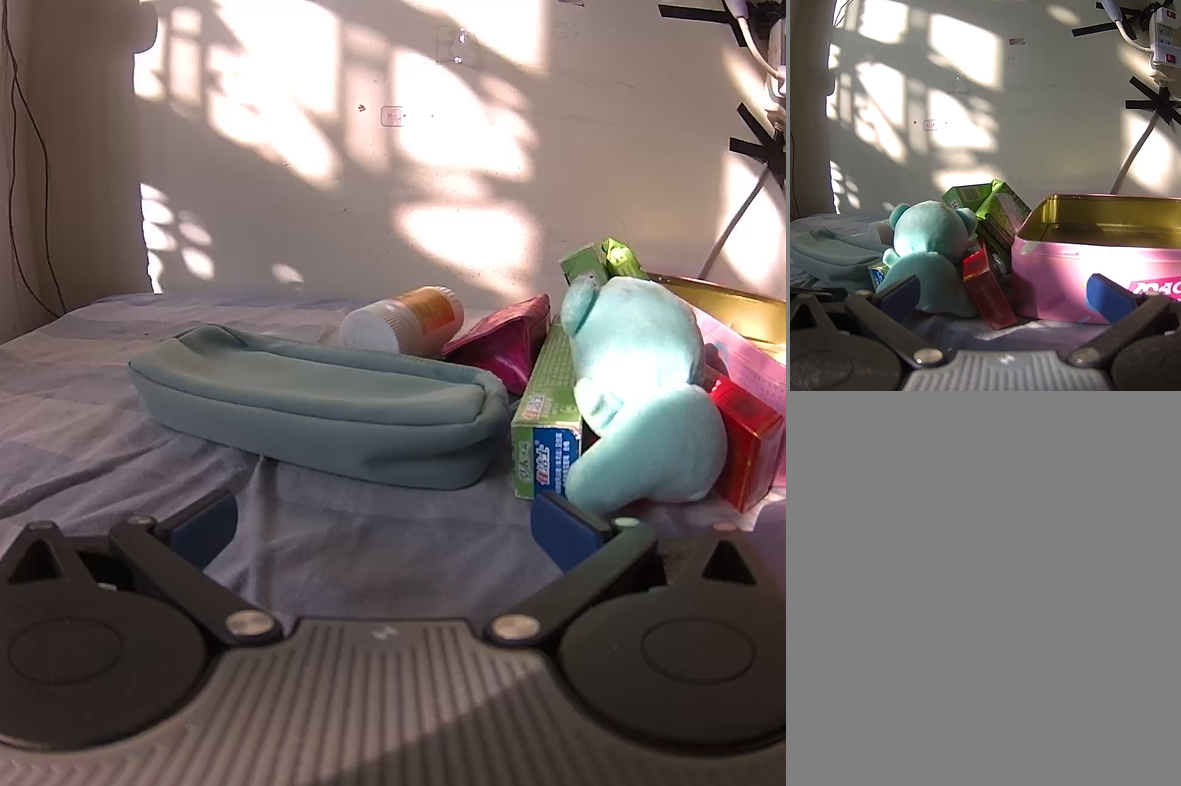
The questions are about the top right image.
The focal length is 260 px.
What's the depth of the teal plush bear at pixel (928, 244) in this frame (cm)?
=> Somewhere near 21.4 centimeters.
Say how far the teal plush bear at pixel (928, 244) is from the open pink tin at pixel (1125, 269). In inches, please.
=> Looks like 6.2 inches.
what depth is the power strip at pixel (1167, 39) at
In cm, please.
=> The power strip at pixel (1167, 39) sits about 36.8 centimeters away.
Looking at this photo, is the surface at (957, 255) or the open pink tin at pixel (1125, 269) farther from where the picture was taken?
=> The surface at (957, 255) is more distant.
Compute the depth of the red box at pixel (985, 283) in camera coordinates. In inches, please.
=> Somewhere near 7.6 inches.
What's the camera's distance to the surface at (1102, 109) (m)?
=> Its depth is about 0.469 meters.
